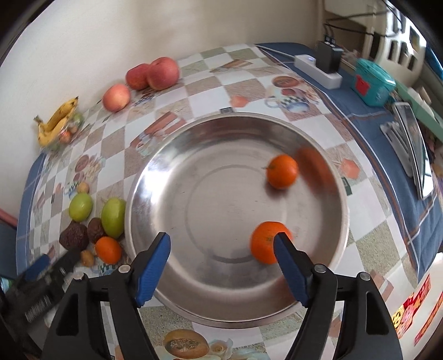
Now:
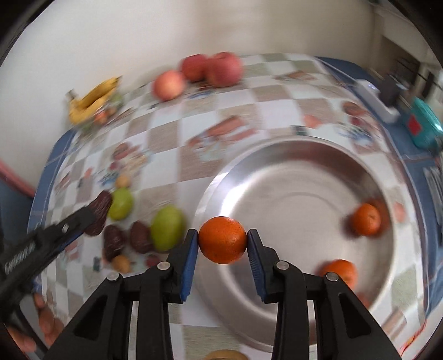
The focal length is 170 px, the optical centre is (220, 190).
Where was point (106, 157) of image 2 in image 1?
[70, 171]
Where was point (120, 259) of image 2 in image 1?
[85, 253]
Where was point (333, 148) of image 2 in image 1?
[254, 118]
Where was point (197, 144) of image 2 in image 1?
[138, 143]
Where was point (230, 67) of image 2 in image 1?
[166, 70]
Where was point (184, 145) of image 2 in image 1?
[128, 146]
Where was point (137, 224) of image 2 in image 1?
[93, 220]
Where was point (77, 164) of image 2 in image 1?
[48, 183]
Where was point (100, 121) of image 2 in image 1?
[65, 140]
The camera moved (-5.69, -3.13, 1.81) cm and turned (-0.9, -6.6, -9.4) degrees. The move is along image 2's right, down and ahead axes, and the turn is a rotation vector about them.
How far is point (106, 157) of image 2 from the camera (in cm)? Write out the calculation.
Match in image 1: (70, 171)
Lens distortion: too large to triangulate
Depth ≈ 28.7 cm
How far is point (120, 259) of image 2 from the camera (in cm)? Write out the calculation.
Match in image 1: (85, 253)
Lens distortion: too large to triangulate
Depth ≈ 17.3 cm
